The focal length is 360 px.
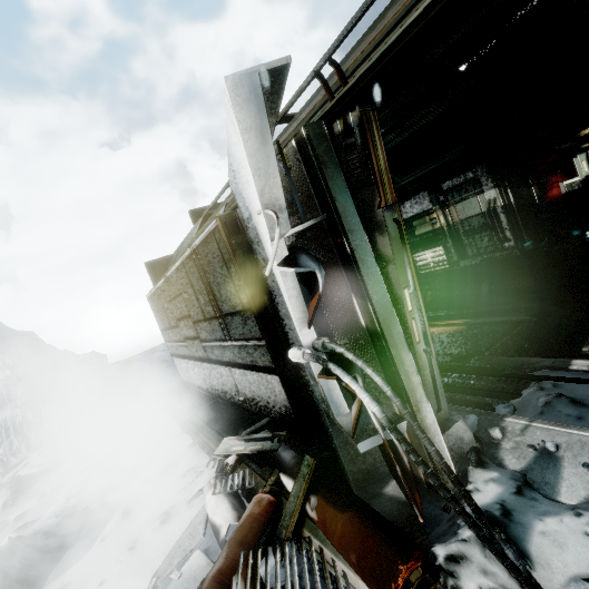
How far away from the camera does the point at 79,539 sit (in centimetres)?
470

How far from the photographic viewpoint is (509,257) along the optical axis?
9.79 metres

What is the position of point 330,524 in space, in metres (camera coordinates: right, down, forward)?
(0.24, 1.60, 2.49)

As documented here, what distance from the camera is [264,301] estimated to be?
396cm

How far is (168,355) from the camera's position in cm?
1567

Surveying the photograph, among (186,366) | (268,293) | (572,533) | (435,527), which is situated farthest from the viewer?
(186,366)

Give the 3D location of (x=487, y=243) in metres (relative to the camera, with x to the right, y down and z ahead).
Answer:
(5.49, -1.48, 10.27)

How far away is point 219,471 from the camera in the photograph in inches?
166

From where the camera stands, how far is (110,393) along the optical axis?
11.8 metres

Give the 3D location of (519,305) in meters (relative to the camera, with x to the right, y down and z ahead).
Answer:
(4.41, 0.21, 7.08)

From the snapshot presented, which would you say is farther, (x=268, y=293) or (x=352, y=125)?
(x=268, y=293)

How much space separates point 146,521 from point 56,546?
142cm

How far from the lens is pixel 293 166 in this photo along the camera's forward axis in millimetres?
2587

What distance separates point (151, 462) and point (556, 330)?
6659 mm

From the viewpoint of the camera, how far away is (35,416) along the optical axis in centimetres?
1029

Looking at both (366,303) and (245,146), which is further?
(366,303)

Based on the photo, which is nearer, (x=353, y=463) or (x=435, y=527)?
(x=435, y=527)

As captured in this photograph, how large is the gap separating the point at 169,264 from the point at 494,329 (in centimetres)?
789

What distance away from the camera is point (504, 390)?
4347 mm

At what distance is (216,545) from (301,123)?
3.78m

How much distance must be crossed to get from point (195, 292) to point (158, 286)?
2.83 metres

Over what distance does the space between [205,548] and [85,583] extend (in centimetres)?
151

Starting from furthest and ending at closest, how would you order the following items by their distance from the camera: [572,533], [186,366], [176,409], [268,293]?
1. [186,366]
2. [176,409]
3. [268,293]
4. [572,533]
